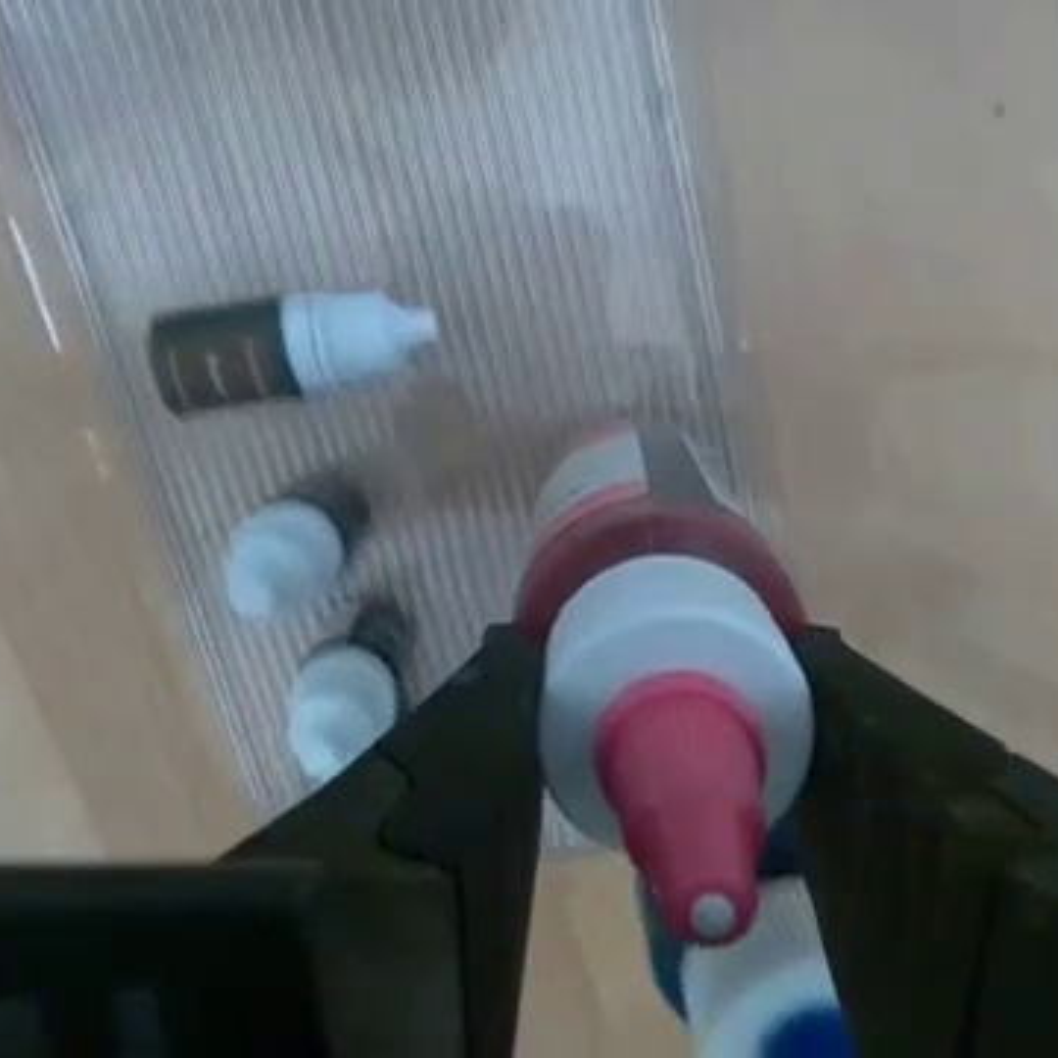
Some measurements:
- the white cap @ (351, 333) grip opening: 1.5 cm
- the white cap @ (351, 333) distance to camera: 16.4 cm
